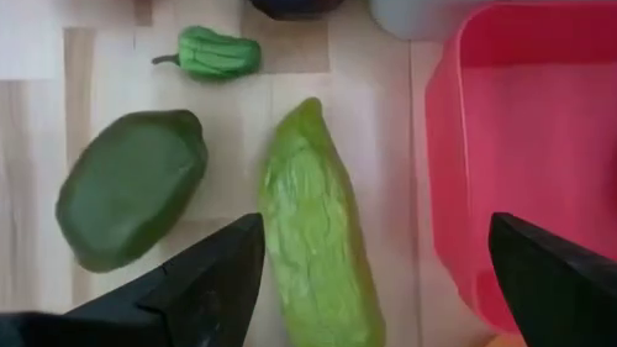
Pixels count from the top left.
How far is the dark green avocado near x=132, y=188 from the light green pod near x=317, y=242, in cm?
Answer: The real-world distance between the dark green avocado near x=132, y=188 and the light green pod near x=317, y=242 is approximately 7.7 centimeters.
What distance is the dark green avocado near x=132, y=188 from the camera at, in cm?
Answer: Measured from the camera, the dark green avocado near x=132, y=188 is 16.6 centimeters away.
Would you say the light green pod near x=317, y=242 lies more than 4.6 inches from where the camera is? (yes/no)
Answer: yes
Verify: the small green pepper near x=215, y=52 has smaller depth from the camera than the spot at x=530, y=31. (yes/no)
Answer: no
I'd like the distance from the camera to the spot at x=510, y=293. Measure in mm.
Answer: Measured from the camera, the spot at x=510, y=293 is 92 millimeters away.
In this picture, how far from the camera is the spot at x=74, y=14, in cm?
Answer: Seen from the camera, the spot at x=74, y=14 lies at a depth of 20.9 centimeters.
